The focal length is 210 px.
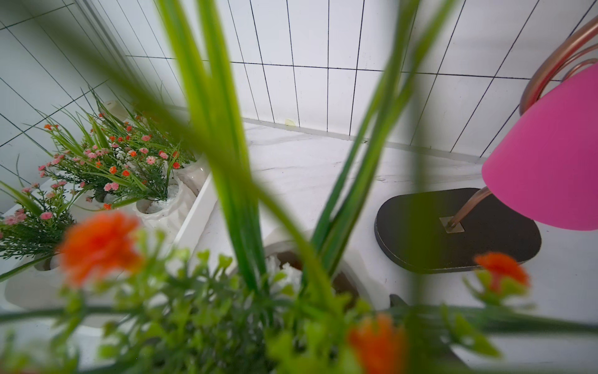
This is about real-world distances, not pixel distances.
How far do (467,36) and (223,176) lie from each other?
425mm

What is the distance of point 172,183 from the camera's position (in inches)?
14.71

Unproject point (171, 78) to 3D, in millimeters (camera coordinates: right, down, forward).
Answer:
(-358, -304, 630)

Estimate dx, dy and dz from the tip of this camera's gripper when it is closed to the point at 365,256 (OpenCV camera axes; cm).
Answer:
(11.6, 5.0, 23.1)

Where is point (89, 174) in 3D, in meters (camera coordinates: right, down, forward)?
(-0.314, -0.018, 0.326)

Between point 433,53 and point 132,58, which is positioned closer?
point 433,53

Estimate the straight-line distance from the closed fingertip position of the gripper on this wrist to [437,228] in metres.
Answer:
0.313

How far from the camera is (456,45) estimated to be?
322 mm

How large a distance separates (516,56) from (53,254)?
712 mm

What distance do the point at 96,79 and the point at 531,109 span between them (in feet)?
2.978

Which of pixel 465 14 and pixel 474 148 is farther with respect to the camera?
pixel 474 148

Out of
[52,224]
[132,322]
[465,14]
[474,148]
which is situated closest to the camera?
[132,322]

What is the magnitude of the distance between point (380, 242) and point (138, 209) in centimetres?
38.8

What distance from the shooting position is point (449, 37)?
319 mm

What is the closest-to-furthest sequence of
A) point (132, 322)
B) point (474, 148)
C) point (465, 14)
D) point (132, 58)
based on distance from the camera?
point (132, 322) → point (465, 14) → point (474, 148) → point (132, 58)

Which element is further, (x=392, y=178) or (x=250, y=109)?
(x=250, y=109)

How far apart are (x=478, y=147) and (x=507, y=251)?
0.690 feet

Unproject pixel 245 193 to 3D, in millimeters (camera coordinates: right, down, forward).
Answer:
(-17, 2, 80)

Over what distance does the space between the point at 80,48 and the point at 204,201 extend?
0.603 meters

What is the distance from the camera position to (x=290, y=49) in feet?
1.409

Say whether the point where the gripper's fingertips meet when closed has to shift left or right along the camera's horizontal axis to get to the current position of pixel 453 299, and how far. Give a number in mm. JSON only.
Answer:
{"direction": "right", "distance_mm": 214}

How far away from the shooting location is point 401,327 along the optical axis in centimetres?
7.3

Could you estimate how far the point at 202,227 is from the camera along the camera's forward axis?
1.263 ft

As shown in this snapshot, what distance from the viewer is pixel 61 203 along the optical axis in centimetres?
29.3

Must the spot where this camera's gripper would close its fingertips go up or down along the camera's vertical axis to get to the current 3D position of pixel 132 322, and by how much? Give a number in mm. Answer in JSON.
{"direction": "up", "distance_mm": 19}

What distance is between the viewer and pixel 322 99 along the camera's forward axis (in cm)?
47.7

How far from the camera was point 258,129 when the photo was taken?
561mm
